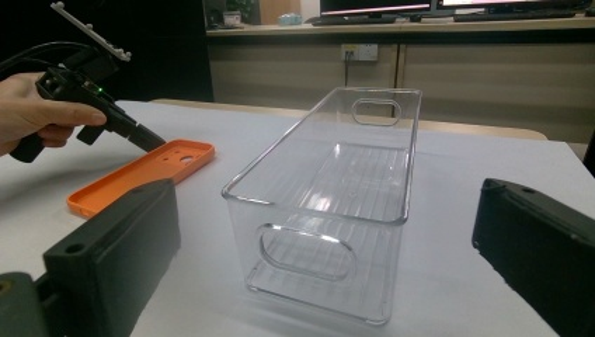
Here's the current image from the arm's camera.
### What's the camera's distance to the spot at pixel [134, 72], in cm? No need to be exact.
approx. 141cm

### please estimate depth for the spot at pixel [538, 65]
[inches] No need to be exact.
approx. 50in

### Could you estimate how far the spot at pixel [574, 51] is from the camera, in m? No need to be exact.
approx. 1.20m

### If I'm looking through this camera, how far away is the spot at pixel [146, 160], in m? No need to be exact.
approx. 0.37m

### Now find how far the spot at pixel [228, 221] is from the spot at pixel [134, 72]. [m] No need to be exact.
approx. 1.43m

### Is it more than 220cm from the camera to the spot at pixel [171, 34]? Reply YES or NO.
NO

